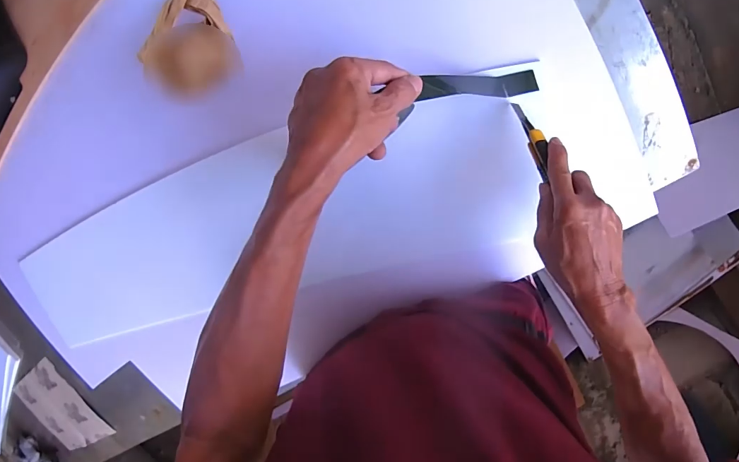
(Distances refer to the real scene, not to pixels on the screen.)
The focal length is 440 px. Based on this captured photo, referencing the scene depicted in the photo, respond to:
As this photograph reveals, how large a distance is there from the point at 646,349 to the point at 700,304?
33.69 inches

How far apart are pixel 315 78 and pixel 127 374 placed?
0.662 metres

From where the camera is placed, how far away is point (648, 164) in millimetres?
433

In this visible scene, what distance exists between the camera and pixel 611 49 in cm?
38.8

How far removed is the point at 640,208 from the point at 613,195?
4.5 cm

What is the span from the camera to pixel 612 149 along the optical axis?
430 millimetres

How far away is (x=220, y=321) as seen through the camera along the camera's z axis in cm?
30.0

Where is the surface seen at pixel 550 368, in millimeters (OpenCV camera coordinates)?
(172, 128, 372)

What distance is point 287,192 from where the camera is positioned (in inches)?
11.60

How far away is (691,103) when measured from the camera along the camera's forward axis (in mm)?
994

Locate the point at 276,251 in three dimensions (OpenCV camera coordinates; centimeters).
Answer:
(-6.4, 1.3, 29.5)

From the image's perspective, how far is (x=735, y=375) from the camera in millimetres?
709

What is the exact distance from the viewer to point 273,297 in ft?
1.000

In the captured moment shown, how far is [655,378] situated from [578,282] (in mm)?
118

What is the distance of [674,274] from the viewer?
0.980 metres

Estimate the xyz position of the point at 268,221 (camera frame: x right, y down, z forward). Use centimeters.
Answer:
(-7.0, -0.7, 29.6)
